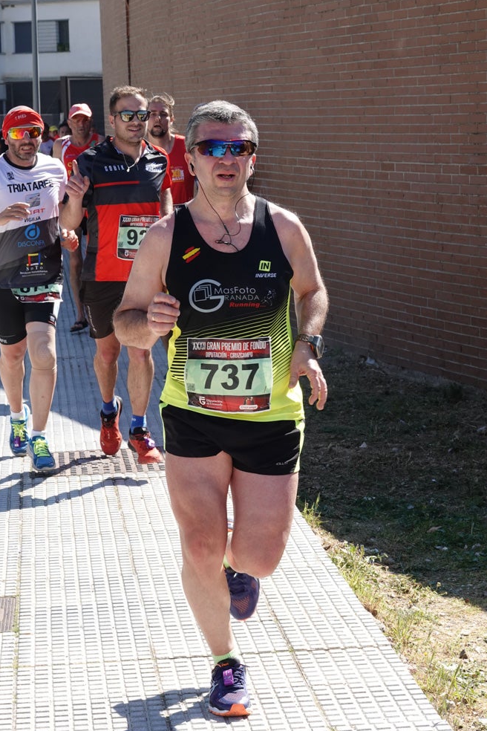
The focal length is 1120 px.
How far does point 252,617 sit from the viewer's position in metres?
4.89

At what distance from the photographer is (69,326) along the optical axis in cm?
1279

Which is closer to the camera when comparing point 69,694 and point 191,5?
point 69,694

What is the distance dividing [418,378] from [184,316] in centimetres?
594

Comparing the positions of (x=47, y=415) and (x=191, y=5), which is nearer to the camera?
(x=47, y=415)

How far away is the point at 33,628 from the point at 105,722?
92 centimetres

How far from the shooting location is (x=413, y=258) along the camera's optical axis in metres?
9.62

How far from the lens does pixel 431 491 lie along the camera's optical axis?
7.09 metres

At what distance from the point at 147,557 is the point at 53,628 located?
0.91 meters

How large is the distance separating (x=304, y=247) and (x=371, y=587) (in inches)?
81.9

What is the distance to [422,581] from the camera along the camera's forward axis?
5.77 metres

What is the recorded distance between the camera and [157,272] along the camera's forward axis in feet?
13.3

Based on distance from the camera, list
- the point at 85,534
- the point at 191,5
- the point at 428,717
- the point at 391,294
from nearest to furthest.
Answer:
1. the point at 428,717
2. the point at 85,534
3. the point at 391,294
4. the point at 191,5

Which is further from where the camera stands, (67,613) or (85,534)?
(85,534)

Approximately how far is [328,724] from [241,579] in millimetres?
685

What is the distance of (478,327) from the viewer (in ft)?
28.9

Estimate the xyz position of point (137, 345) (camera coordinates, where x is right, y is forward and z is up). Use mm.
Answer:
(-389, 4111, 75)

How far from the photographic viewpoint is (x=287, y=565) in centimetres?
550

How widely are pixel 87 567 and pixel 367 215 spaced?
570cm

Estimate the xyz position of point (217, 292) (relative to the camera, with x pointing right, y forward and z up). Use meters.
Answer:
(-0.09, 3.99, 0.26)

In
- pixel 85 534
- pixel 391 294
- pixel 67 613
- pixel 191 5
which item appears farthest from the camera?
pixel 191 5

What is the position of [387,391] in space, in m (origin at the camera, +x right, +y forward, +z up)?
(1.22, 9.52, -0.22)

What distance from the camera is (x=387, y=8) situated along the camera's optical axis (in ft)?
31.3
